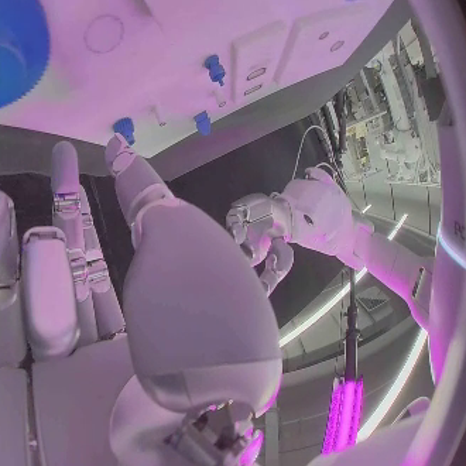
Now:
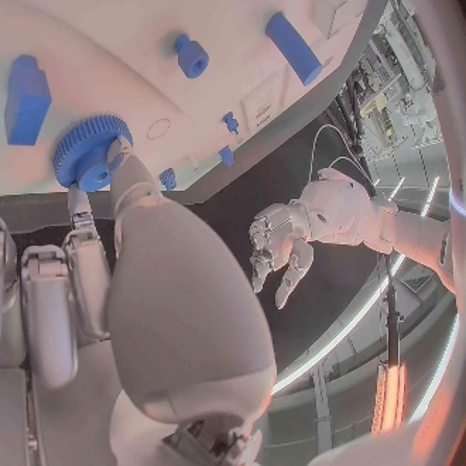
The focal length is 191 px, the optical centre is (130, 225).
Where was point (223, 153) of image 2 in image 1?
[199, 119]
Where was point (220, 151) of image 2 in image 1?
[196, 116]
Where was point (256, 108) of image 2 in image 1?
[249, 62]
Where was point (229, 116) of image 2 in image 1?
[214, 60]
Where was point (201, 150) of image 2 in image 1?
[172, 103]
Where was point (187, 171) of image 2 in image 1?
[150, 129]
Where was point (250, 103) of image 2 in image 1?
[244, 51]
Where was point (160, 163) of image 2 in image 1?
[112, 102]
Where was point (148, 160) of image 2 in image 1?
[94, 92]
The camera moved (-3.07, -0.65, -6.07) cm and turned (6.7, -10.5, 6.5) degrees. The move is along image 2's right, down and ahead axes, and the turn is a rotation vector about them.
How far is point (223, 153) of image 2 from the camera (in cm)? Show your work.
Same point in image 1: (199, 119)
Lens distortion: too large to triangulate
Estimated depth ≈ 28.7 cm
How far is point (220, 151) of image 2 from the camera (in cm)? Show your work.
Same point in image 1: (196, 116)
Lens distortion: too large to triangulate
Estimated depth ≈ 29.0 cm
